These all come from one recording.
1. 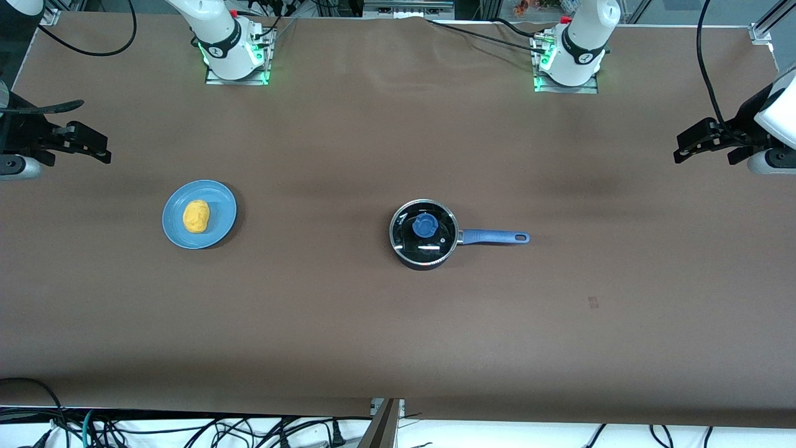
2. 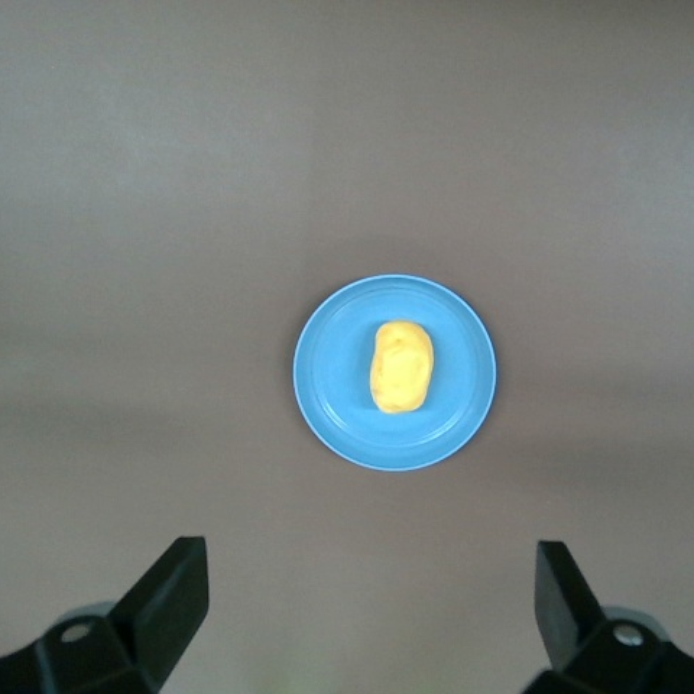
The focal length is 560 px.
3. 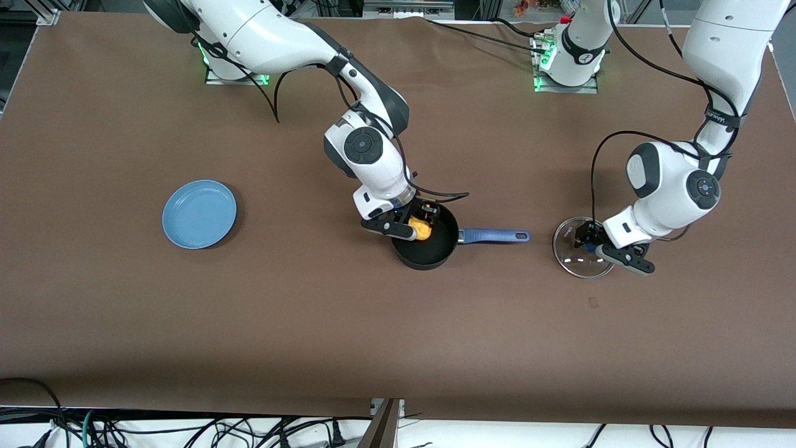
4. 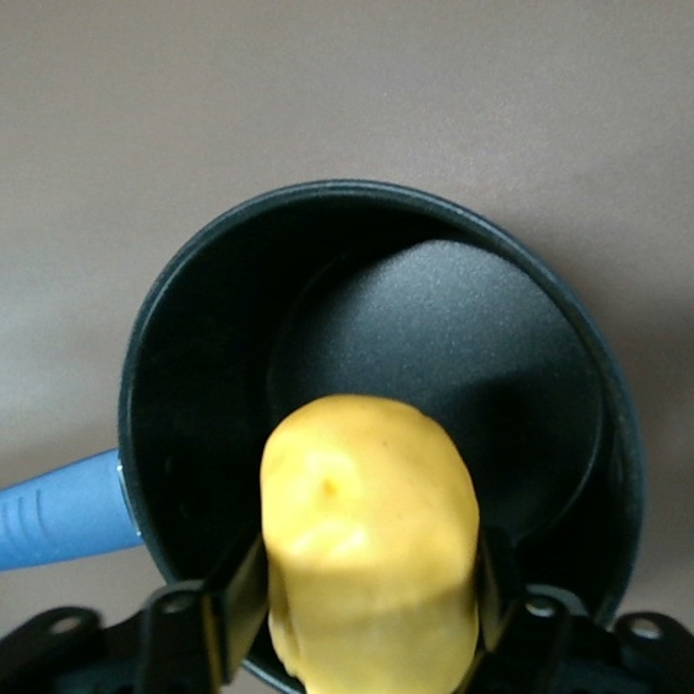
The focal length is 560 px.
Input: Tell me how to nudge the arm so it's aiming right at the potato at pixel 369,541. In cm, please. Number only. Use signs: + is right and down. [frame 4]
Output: 0.0, -1.8
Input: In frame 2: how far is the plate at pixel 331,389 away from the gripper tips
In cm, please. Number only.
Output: 40.8
